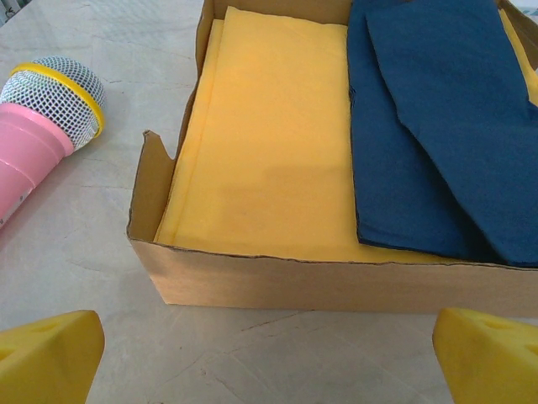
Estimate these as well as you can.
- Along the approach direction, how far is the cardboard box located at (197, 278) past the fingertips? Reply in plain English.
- Counting only the direction the gripper points, the cardboard box located at (197, 278) is ahead of the jaw tips by 2.7 cm.
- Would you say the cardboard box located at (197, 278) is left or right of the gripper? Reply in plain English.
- To line up with the cardboard box located at (197, 278), the gripper must shift left.
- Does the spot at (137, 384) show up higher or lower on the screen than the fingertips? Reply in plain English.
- The spot at (137, 384) is lower in the 2D image.
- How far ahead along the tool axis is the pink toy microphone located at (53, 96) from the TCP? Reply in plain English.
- To be level with the pink toy microphone located at (53, 96), the gripper must still advance 11.1 cm.
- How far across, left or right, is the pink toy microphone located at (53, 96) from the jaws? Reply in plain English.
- To line the gripper up with the pink toy microphone located at (53, 96), it needs to move 11.1 cm left.
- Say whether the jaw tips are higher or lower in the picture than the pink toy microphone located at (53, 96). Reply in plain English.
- In the picture, the jaw tips appear lower than the pink toy microphone located at (53, 96).
